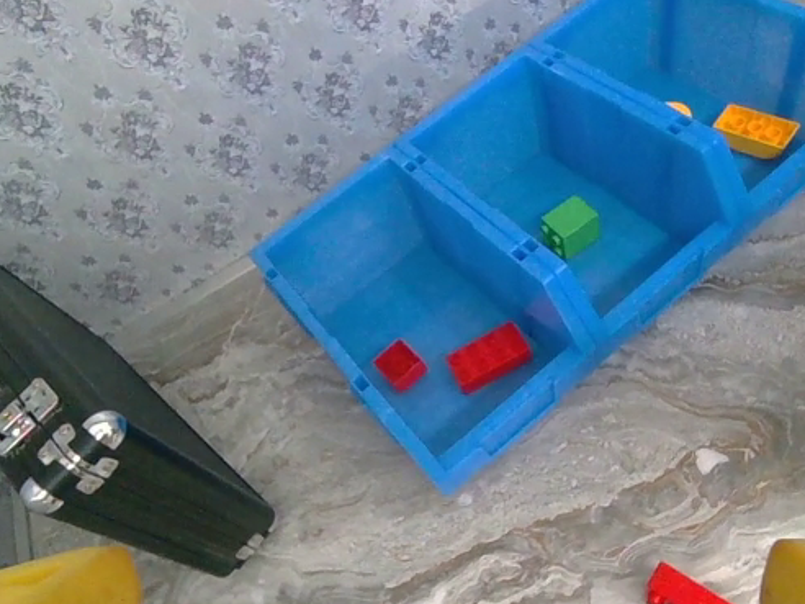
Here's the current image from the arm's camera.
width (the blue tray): 0.249 meters.
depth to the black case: 0.353 meters.
